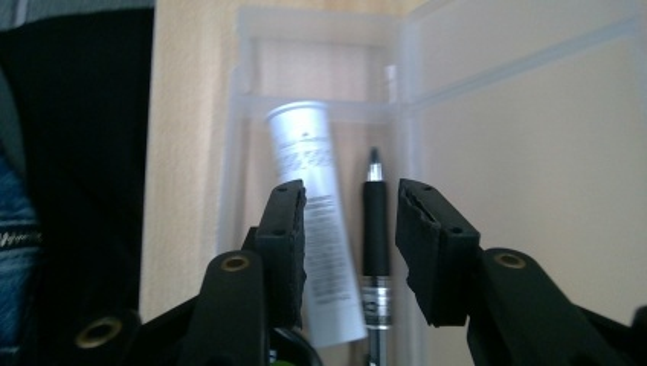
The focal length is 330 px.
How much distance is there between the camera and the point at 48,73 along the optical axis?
8.96 inches

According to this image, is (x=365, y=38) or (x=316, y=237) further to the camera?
(x=365, y=38)

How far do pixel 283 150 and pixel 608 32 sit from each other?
0.602 feet

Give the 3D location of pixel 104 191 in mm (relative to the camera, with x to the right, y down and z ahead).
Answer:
(-143, 6, 216)

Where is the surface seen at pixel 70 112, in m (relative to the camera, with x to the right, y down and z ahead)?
(-0.170, -0.048, 0.222)

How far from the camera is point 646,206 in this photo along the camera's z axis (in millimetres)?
156

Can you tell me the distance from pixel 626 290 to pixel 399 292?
0.339ft

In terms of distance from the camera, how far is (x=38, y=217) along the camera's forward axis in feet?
0.653

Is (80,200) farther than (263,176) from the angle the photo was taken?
Yes

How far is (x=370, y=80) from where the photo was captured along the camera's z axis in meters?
0.158

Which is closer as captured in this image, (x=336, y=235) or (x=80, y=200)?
(x=336, y=235)

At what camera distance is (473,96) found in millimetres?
160

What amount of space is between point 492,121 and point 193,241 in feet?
0.482

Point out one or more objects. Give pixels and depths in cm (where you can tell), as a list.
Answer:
- white tube (313, 221)
- black pen (374, 229): 13.5 cm
- box (321, 29): 16.1 cm

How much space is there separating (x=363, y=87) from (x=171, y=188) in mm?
98

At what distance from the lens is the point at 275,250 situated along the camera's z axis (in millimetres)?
71

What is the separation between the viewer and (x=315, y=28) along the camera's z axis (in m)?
0.161

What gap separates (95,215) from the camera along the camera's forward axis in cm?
21.2
